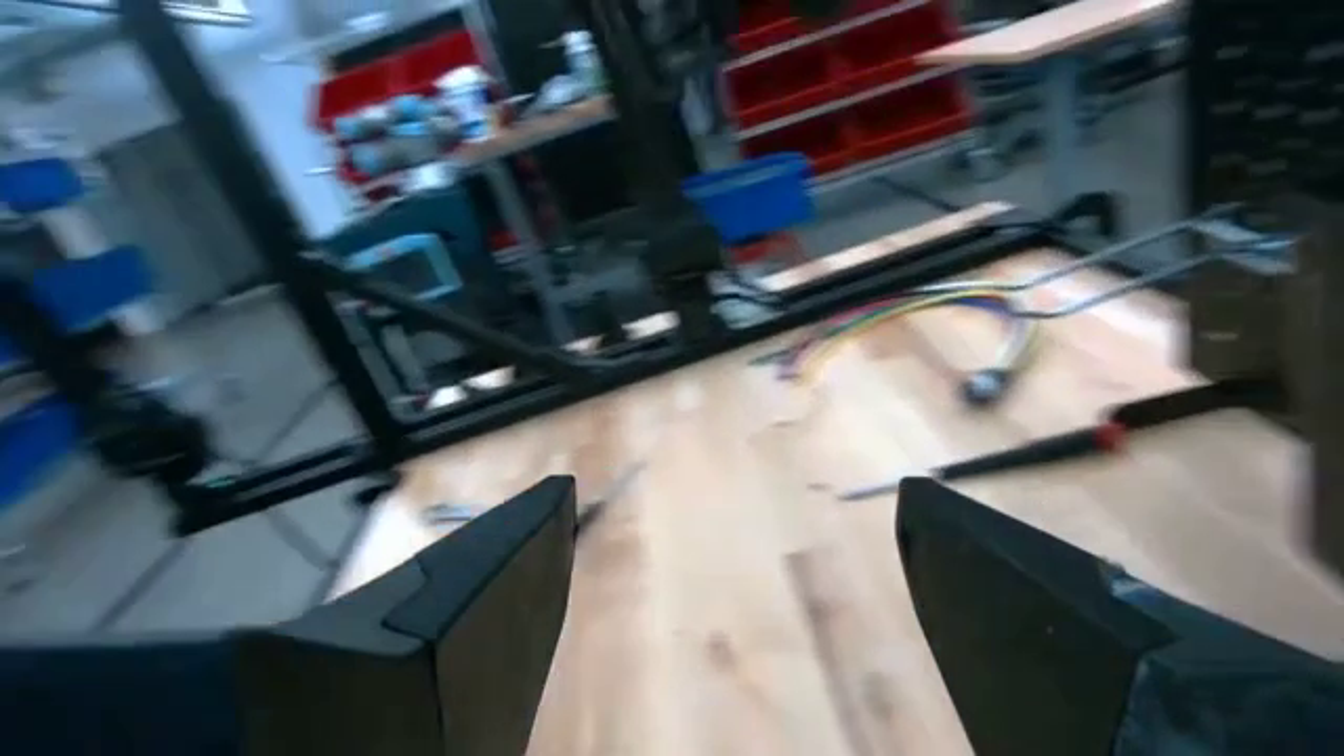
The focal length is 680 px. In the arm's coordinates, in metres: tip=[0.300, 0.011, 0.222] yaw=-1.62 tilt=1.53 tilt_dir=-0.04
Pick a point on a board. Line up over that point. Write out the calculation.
Board: at (733, 568)
Going straight down, the gripper lands: below the image
Offset right in the image ≈ -0.053 m
Offset up in the image ≈ 0.258 m
Image right, in the arm's axes = (cos(yaw), sin(yaw)) = (cos(-1.62), sin(-1.62)) = (-0.049, -0.999)
Image up, in the arm's axes = (-sin(yaw), cos(yaw)) = (0.999, -0.049)
Move = offset right · image right + offset up · image up = -0.053 · (-0.049, -0.999) + 0.258 · (0.999, -0.049) = (0.260, 0.040) m
New position = tip + move = (0.300, 0.011) + (0.260, 0.040) = (0.560, 0.051) m
Length of the move = √(0.260² + 0.040²) = 0.263 m
Lined up before moving (within 0.02 m)? 0.263 ≥ 0.02, so no
